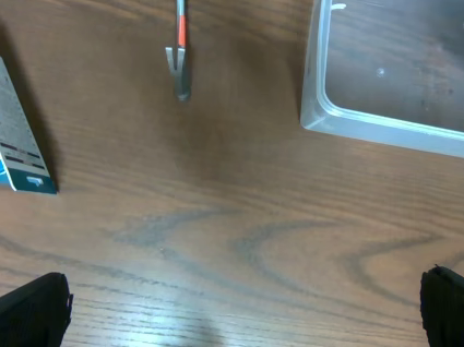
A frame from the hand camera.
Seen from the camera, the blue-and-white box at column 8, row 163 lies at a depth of 10.3 inches.
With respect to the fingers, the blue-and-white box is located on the left.
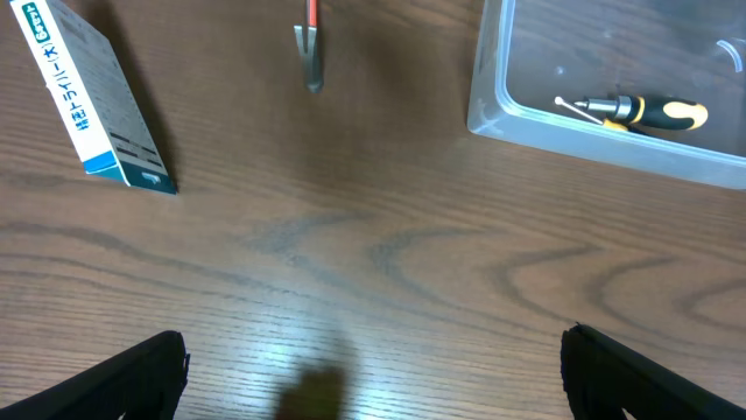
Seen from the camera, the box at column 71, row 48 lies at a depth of 10.0 inches.
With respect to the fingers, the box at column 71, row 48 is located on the left.
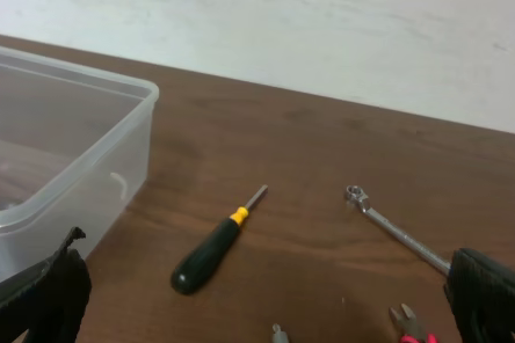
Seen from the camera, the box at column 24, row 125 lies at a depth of 14.5 inches.
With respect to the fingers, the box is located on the left.
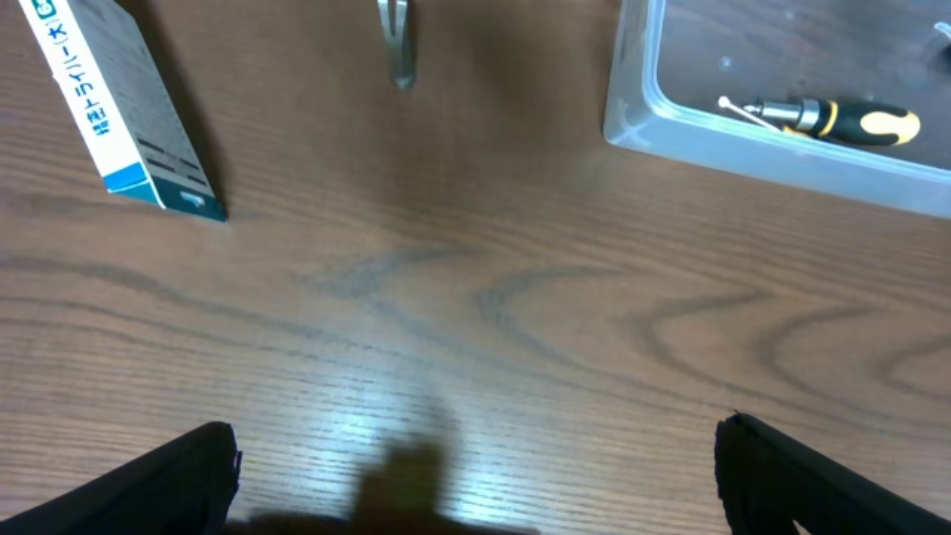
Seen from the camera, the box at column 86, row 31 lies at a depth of 9.7 inches.
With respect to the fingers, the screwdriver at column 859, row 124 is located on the right.
